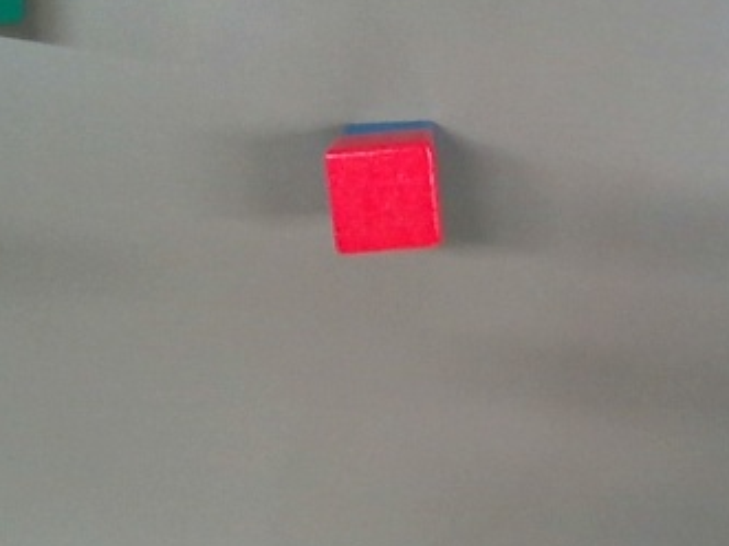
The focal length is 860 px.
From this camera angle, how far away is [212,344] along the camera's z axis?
52.6 centimetres

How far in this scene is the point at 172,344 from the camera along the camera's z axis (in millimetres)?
528

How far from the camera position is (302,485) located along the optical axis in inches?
21.69

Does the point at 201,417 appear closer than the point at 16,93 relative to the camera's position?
No

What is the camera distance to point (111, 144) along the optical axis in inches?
19.44

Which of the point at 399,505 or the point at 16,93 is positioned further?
the point at 399,505

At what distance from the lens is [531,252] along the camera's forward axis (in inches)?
19.43

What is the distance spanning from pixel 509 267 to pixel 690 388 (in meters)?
0.140

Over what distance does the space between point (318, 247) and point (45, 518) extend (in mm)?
258

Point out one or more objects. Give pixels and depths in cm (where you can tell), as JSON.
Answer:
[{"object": "blue cube", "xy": [390, 130]}, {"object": "red block", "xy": [386, 197], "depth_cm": 39.7}]

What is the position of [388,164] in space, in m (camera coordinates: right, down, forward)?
(0.012, -0.050, 0.393)

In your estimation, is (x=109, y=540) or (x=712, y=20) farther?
(x=109, y=540)

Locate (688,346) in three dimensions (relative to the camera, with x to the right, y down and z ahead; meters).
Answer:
(0.198, 0.045, 0.504)

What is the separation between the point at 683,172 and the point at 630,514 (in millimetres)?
227

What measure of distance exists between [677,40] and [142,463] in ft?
1.345

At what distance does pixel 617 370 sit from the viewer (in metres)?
0.512

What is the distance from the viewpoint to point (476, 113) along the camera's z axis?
18.58 inches

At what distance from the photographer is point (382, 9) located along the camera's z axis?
18.09 inches
